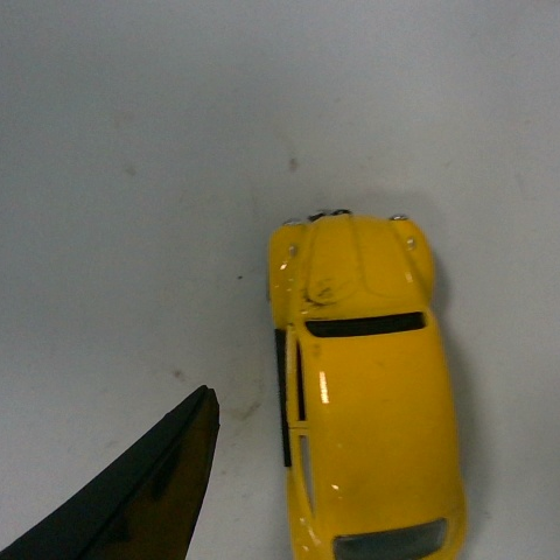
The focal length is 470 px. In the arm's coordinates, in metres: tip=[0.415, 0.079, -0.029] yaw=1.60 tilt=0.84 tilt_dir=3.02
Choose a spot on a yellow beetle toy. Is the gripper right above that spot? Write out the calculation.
Yellow beetle toy: at (365, 408)
Spot straight below the gripper: (381, 390)
Gap right in the image ≈ -0.004 m
Gap up in the image ≈ -0.004 m
Image right, in the arm's axes = (cos(yaw), sin(yaw)) = (cos(1.60), sin(1.60)) = (-0.029, 1.000)
Image up, in the arm's axes = (-sin(yaw), cos(yaw)) = (-1.000, -0.029)
Move = gap right × image right + gap up × image up = -0.004 × (-0.029, 1.000) + (-0.004) × (-1.000, -0.029) = (0.004, -0.004) m
Goal = tip + move = (0.415, 0.079) + (0.004, -0.004) = (0.419, 0.075) m
Distance to move = √(0.004² + (-0.004)²) = 0.006 m
Lined up (within 0.02 m)? 0.006 < 0.02, so yes
